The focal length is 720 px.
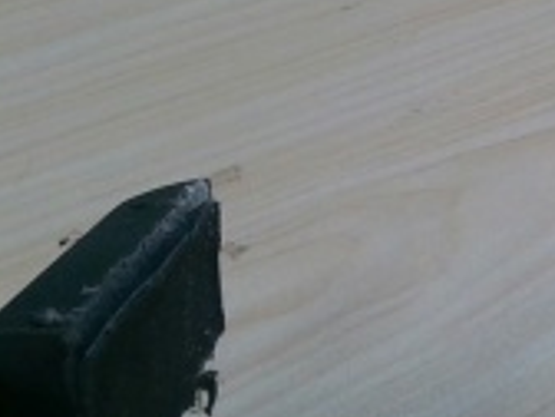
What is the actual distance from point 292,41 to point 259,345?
0.371ft

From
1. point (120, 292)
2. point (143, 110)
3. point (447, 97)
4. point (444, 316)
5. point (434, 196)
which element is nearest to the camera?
point (120, 292)

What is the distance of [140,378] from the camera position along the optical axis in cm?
7.7

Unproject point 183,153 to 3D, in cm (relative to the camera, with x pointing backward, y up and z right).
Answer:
(-22.2, 1.6, -2.6)

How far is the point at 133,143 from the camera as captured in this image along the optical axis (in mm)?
229

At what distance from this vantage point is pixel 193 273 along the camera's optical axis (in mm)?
89

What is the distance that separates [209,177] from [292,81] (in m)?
0.04

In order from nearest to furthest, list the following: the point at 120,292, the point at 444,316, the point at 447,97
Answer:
1. the point at 120,292
2. the point at 444,316
3. the point at 447,97

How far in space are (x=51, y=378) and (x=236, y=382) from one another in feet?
0.35

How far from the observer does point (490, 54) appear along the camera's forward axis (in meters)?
0.22

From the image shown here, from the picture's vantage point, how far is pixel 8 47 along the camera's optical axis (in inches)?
10.69

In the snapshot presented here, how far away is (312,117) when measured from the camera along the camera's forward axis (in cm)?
22.1

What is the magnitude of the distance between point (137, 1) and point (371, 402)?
0.591 ft

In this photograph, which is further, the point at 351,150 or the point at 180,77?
the point at 180,77

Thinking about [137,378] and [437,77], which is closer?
[137,378]

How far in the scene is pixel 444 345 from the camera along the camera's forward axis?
6.51 inches

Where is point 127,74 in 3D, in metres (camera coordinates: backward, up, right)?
(-0.250, 0.044, -0.048)

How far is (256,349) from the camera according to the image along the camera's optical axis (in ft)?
0.58

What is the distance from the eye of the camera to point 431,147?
20.4 centimetres

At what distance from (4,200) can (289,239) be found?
8.5cm

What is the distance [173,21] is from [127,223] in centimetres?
19.3

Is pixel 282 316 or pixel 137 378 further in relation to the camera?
pixel 282 316

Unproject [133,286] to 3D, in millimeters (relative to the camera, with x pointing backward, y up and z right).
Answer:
(-76, -8, -14)
